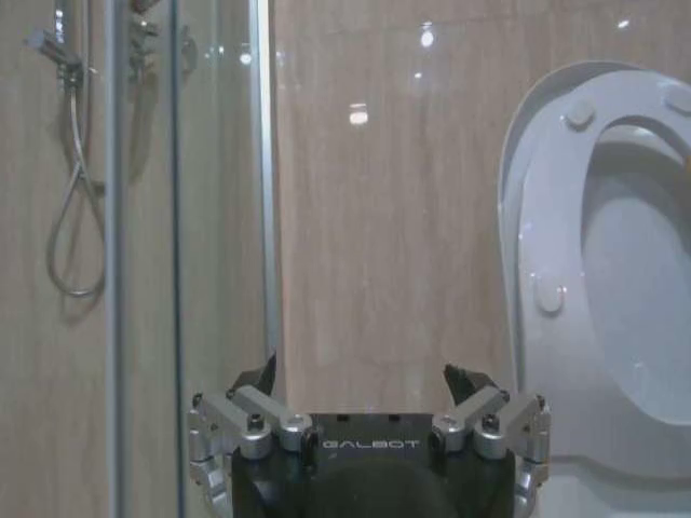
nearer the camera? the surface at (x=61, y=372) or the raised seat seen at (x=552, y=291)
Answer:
raised seat seen at (x=552, y=291)
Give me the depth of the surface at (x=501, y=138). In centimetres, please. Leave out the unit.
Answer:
80.0
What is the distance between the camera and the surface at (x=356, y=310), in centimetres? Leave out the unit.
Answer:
78.8
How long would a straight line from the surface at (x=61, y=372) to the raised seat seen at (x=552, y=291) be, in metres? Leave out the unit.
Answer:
0.977
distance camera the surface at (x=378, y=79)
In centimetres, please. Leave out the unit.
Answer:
83.2
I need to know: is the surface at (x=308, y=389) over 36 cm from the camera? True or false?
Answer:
true
